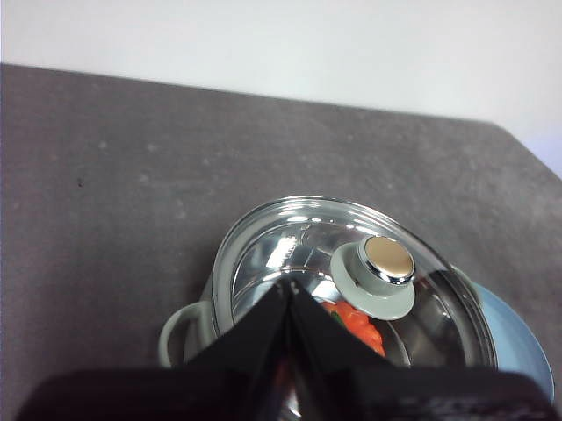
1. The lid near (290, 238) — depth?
Estimated at 38.7 cm.
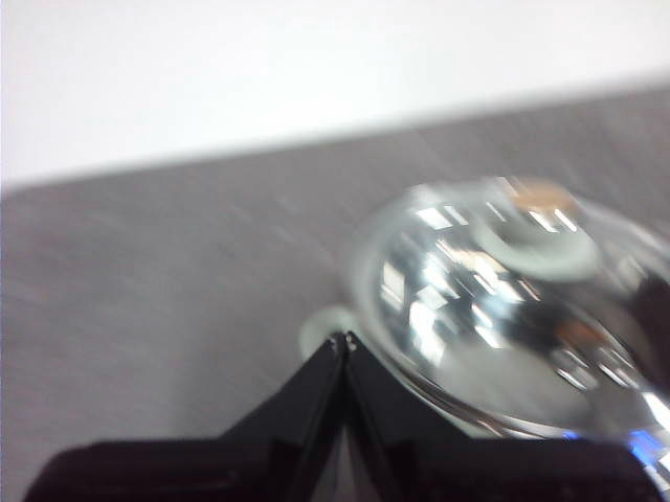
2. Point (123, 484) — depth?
Estimated at 5.2 cm.
